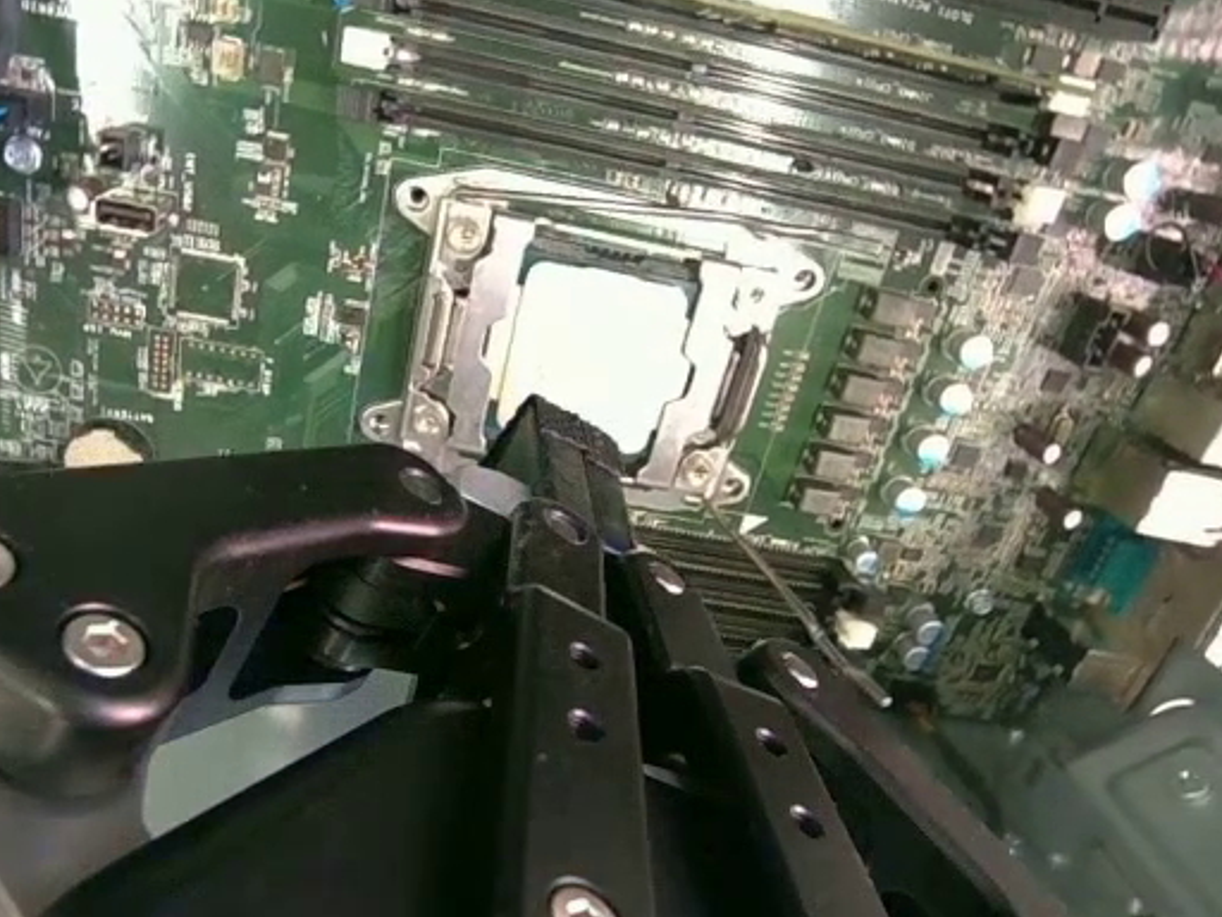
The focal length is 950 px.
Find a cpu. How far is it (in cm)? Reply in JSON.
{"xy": [612, 345], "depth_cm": 22.7}
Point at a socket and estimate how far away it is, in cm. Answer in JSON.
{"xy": [449, 302], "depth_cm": 22.4}
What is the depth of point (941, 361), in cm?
24.0
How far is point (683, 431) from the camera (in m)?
0.239
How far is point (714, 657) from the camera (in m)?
0.115
